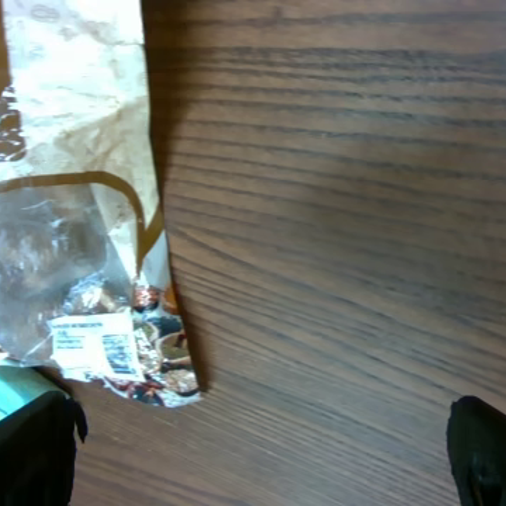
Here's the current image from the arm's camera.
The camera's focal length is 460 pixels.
**Question:** Test item: indicate whether the white barcode label near <94, 343> is located left or right of the gripper.
**Answer:** left

**Question:** how far till the fingertips are even with the white barcode label near <94, 343>
Answer in cm.
**Answer:** 12.2

